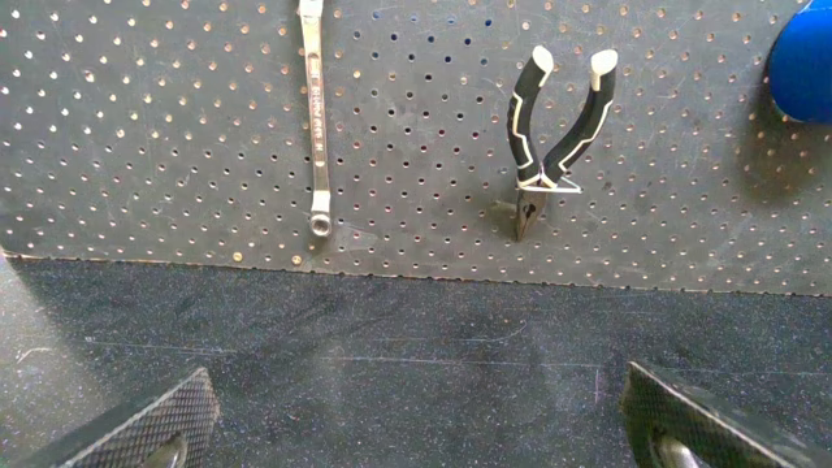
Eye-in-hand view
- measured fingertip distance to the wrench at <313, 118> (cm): 26.1
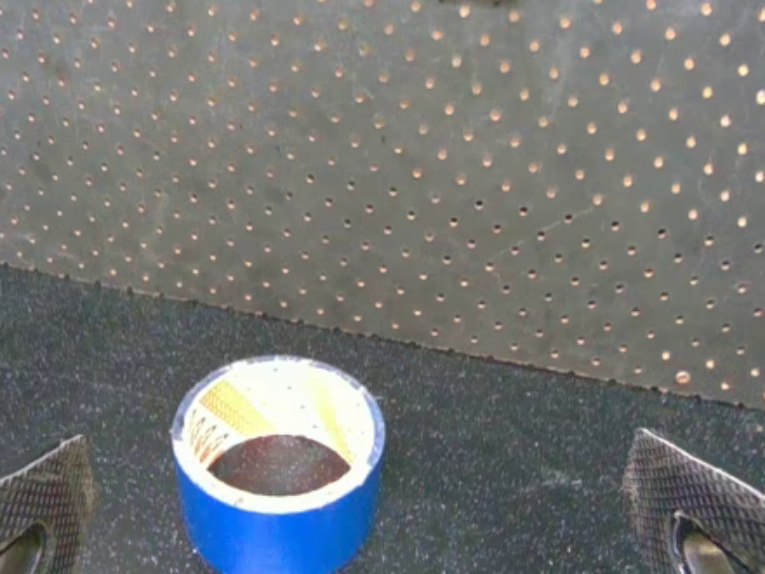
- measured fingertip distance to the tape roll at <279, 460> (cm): 20.6
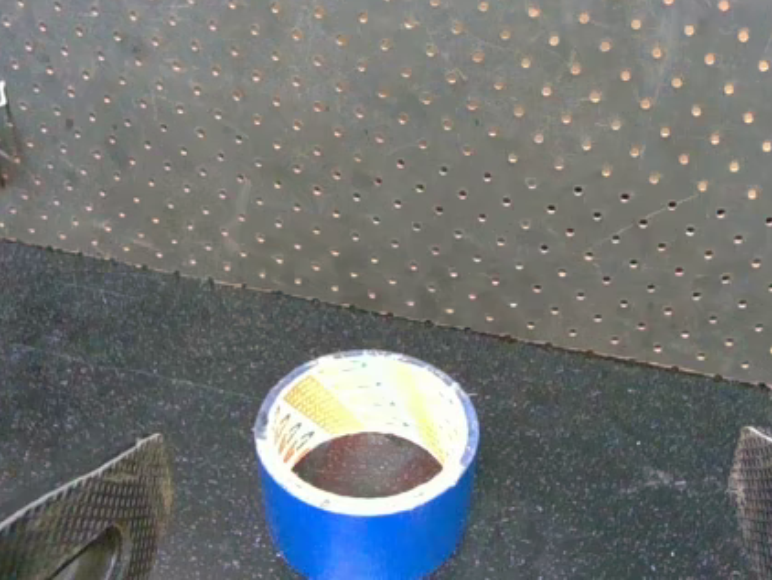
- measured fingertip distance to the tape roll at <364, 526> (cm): 12.9
